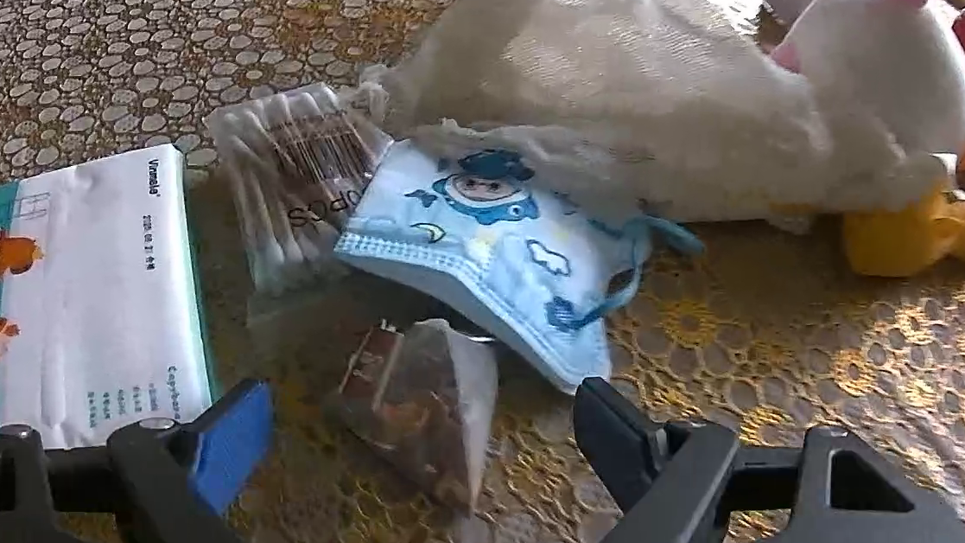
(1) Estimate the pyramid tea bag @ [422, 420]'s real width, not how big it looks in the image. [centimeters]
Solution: That'd be about 4.0 centimeters.
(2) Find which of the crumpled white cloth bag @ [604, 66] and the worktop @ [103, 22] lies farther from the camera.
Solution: It would be the worktop.
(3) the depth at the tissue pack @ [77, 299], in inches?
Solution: It's roughly 6.3 inches from the lens.
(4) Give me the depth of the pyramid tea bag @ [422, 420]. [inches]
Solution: 6.0 inches.
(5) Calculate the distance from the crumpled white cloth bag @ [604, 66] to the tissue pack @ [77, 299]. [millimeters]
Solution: Estimated: 185 millimeters.
